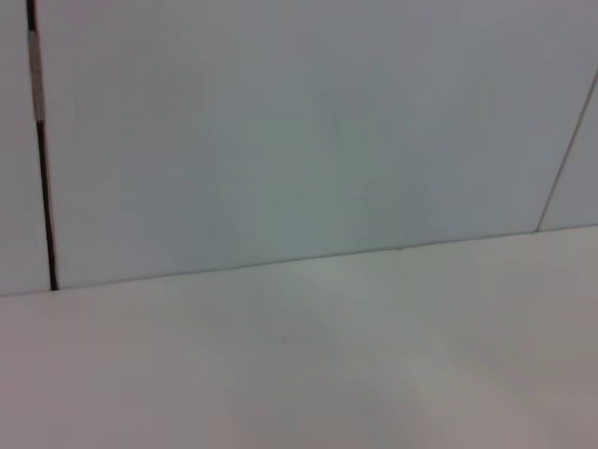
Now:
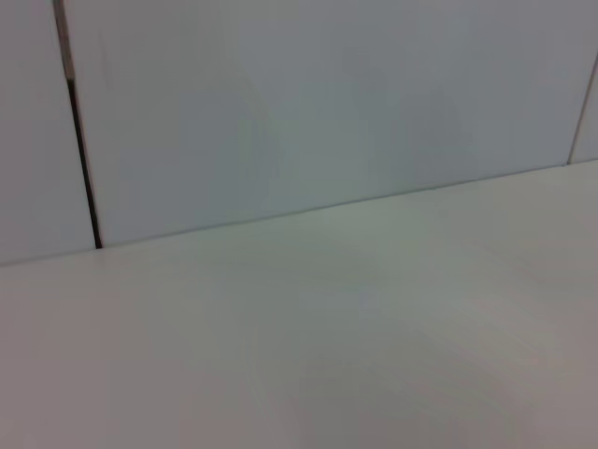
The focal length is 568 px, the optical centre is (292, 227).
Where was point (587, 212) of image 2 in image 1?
[552, 288]
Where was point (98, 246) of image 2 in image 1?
[53, 288]
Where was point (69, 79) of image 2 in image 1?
[39, 122]
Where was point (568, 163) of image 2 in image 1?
[537, 230]
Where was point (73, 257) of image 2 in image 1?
[25, 299]
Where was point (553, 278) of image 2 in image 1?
[515, 361]
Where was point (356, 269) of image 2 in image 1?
[320, 336]
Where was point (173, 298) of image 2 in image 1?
[127, 357]
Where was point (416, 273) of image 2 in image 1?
[380, 345]
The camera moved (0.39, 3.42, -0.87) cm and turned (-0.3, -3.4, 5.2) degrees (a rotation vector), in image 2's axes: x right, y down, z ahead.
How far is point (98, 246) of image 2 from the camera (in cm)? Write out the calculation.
Match in image 1: (53, 288)
Lens distortion: small
Without the rotation = (53, 288) rotated by (0.3, 3.4, -5.2) degrees = (98, 303)
Shift in y = 303 - 246 = 57 px
Pixels from centre = 303 - 227 = 76 px
Depth = (focal length · move down - pixels from centre · move ahead) / shift = (568 · 3.42 - 76 · (-0.87)) / 57 = (1942.56 - (-66.12)) / 57 = 2008.68 / 57 = 35.2 cm
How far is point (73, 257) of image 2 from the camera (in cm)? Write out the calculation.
Match in image 1: (25, 299)
Lens distortion: small
Without the rotation = (25, 299) rotated by (0.3, 3.4, -5.2) degrees = (72, 316)
Shift in y = 316 - 257 = 59 px
Pixels from centre = 316 - 227 = 89 px
Depth = (focal length · move down - pixels from centre · move ahead) / shift = (568 · 3.42 - 89 · (-0.87)) / 59 = (1942.56 - (-77.43)) / 59 = 2019.99 / 59 = 34.2 cm
